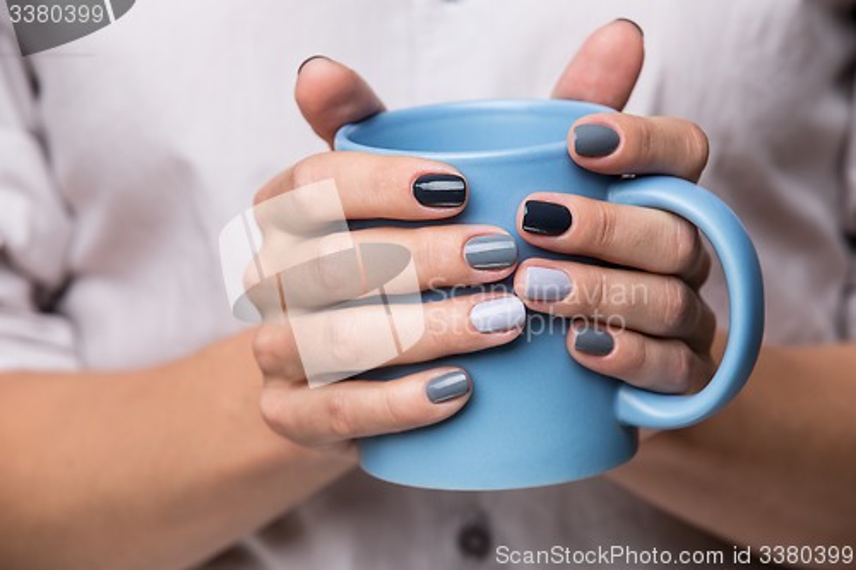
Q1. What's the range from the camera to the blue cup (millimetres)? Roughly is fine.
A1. 424

